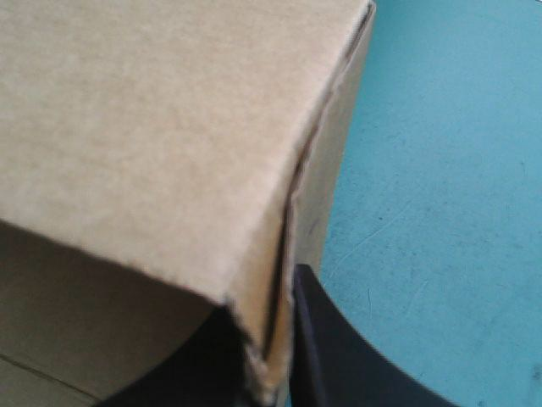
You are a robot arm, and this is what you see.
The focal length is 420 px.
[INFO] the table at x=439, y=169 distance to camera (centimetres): 31
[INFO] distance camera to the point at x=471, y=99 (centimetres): 35
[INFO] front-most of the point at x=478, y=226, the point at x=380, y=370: point at x=380, y=370
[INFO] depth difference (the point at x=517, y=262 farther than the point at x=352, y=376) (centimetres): 20
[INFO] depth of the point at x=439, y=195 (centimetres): 30
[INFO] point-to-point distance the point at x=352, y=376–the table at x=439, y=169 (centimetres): 27
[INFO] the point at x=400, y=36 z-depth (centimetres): 39
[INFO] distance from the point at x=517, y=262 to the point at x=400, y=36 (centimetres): 23
